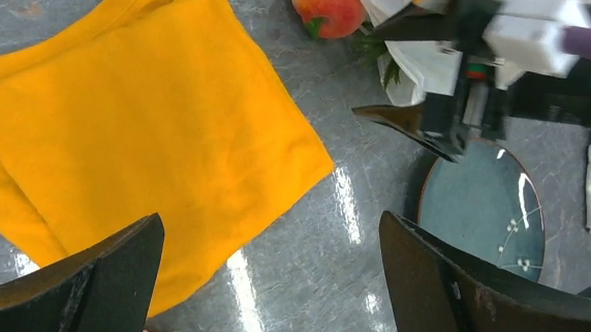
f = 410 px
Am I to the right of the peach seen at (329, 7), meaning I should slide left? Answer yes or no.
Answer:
no
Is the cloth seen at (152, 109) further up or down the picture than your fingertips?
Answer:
up
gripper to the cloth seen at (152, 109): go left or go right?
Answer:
left
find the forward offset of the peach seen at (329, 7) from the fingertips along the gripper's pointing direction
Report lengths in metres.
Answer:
0.271 m
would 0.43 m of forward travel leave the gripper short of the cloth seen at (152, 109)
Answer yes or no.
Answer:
no
